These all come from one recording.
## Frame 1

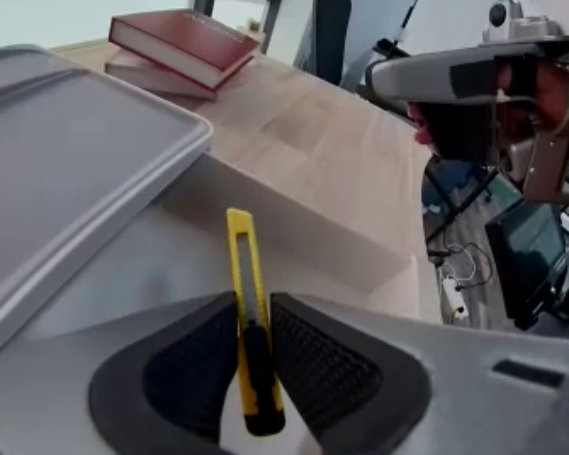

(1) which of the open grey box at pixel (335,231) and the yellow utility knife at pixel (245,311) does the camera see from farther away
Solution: The open grey box.
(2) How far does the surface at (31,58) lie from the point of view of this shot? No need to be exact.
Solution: 130 millimetres.
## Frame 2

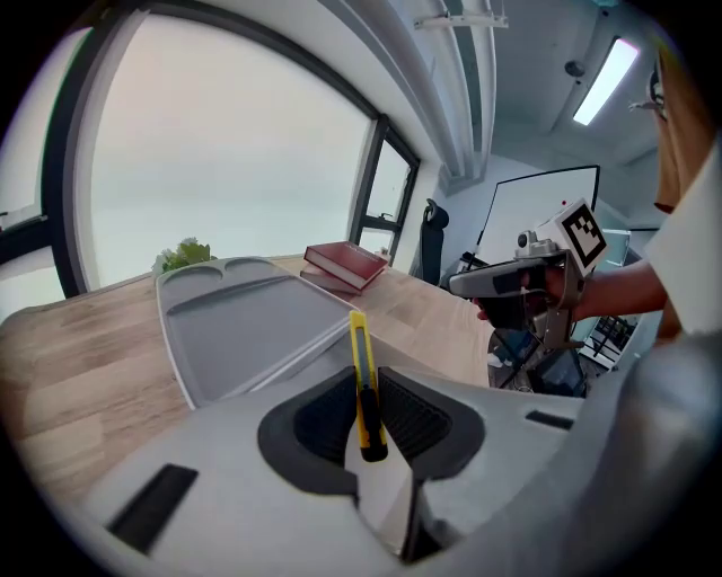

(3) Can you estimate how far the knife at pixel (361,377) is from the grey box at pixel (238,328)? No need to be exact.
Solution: 131 millimetres.
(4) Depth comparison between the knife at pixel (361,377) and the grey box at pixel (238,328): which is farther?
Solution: The grey box.
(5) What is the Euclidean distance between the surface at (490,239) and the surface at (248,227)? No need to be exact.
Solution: 2133 millimetres.
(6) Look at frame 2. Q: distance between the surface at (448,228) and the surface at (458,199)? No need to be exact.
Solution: 481 millimetres.
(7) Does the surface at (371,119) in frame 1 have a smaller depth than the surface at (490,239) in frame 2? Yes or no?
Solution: Yes.
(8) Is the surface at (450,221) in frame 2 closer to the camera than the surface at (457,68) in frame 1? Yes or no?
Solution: No.
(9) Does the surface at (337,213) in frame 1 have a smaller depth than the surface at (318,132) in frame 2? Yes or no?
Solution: Yes.
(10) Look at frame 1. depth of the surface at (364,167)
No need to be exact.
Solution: 355 millimetres.
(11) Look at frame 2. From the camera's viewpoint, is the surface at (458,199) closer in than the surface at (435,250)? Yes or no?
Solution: No.
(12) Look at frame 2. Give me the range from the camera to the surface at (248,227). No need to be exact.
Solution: 742 millimetres.
